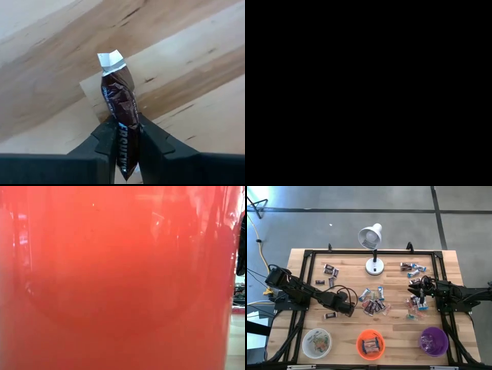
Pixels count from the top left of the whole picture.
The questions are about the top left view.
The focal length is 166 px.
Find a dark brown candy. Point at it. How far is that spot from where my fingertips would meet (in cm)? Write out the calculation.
Where the fingertips would meet: pixel (127, 122), depth ≈ 11.0 cm
Dark brown candy: pixel (121, 109), depth ≈ 8.4 cm
Forward = object depth − fingertip depth = 8.4 − 11.0 = -2.6 cm
Right of the fingertips ≈ -0.5 cm
Down from the fingertips ≈ -1.1 cm
Total distance = √(forward² + right² + down²) = √((-2.6)² + (-0.5)² + (-1.1)²) = 2.9 cm
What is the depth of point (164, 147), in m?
0.06
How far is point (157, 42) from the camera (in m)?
0.09
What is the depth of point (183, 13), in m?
0.09
